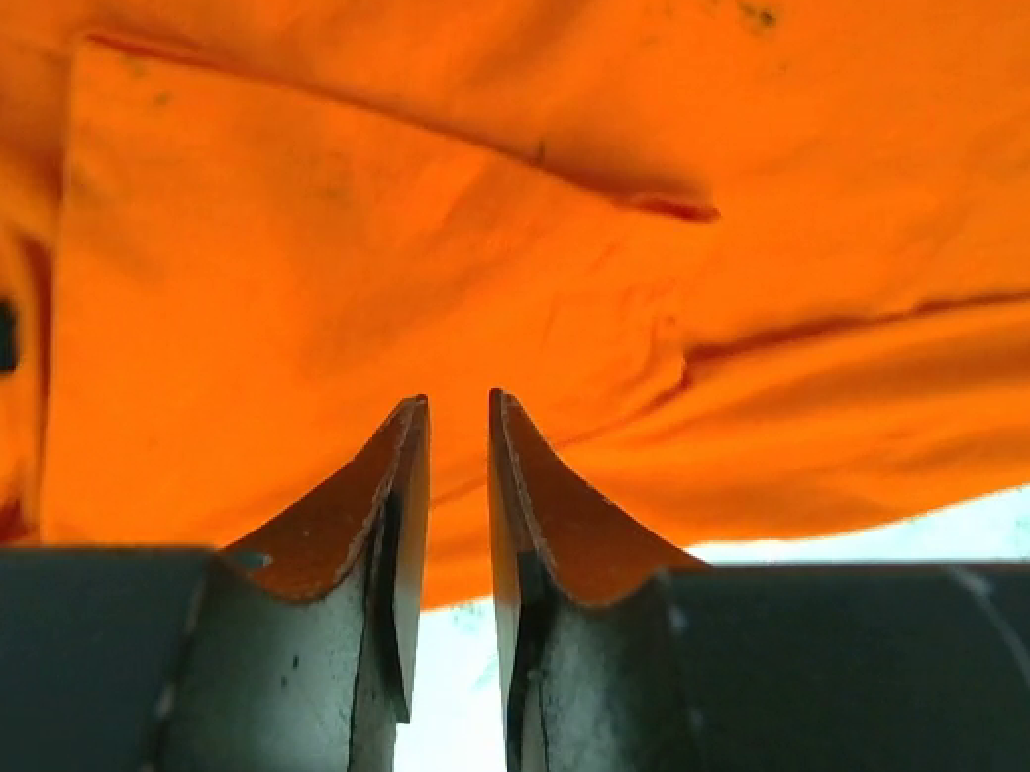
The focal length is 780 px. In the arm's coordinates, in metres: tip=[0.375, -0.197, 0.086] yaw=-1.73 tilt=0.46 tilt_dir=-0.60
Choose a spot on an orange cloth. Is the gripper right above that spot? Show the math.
Orange cloth: at (682, 141)
Where the gripper would land: (403, 271)
Gap right in the picture ≈ 0.078 m
Gap up in the picture ≈ 0.031 m
Picture right, in the arm's axes = (cos(yaw), sin(yaw)) = (cos(-1.73), sin(-1.73)) = (-0.159, -0.987)
Picture up, in the arm's axes = (-sin(yaw), cos(yaw)) = (0.987, -0.159)
Move = gap right · picture right + gap up · picture up = 0.078 · (-0.159, -0.987) + 0.031 · (0.987, -0.159) = (0.018, -0.082) m
Target = tip + move = (0.375, -0.197) + (0.018, -0.082) = (0.393, -0.279) m
Distance to move = √(0.018² + (-0.082)²) = 0.084 m
Lined up (within 0.02 m)? 0.084 ≥ 0.02, so no
